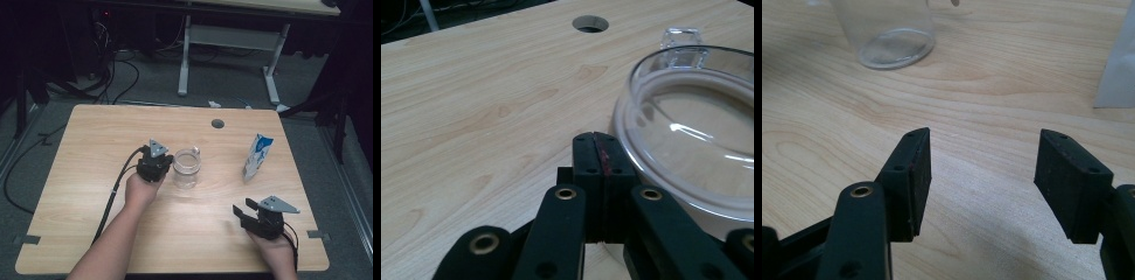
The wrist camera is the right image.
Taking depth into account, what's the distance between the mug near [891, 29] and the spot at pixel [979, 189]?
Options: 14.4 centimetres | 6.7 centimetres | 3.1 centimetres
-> 14.4 centimetres
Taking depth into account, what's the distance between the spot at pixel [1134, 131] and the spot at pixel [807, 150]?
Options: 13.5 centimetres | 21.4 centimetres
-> 21.4 centimetres
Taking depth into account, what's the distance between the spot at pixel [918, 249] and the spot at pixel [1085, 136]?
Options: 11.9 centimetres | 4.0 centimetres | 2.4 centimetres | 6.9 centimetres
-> 11.9 centimetres
